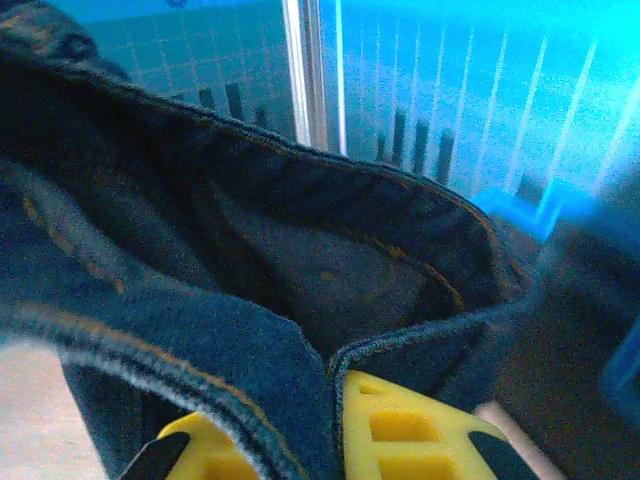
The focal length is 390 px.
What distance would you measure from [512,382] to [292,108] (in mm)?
526

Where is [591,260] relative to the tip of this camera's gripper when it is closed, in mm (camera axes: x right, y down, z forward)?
(214, -21, 217)

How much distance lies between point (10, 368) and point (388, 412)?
0.70 meters

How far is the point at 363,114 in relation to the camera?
0.56m

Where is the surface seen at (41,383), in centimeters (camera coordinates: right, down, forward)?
(-39.2, 19.5, 54.2)

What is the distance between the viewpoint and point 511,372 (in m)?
0.43

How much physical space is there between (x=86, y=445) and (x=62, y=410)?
7.2 cm

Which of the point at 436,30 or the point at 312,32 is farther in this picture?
the point at 312,32

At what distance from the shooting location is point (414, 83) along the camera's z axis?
1.438 ft

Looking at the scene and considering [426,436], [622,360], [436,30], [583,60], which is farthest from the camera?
[436,30]

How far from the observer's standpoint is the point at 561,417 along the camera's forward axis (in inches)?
15.11

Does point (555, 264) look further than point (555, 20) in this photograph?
Yes

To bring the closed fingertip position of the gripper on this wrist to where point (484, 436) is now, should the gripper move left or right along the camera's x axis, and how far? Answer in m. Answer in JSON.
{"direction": "right", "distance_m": 0.024}

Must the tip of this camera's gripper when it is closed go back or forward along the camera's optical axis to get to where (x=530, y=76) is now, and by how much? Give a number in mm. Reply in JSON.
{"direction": "forward", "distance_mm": 217}

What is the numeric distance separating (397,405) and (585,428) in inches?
15.64

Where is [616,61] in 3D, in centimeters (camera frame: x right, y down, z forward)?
(19.3, -12.0, 25.4)

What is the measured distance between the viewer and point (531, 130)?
12.77 inches

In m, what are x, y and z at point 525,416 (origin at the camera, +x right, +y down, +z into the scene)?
(0.227, 0.192, 0.431)

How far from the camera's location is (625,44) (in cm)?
24.7

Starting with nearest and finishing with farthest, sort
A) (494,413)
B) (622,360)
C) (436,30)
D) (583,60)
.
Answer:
(583,60)
(622,360)
(436,30)
(494,413)

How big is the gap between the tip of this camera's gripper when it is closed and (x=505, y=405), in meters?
0.45

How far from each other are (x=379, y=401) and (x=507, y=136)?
340 mm

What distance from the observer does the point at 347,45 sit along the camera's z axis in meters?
0.54

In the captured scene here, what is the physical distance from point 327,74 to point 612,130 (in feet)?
1.43

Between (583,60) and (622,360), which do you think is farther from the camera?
(622,360)

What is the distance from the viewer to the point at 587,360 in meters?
0.34

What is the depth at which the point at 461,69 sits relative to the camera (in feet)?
1.22
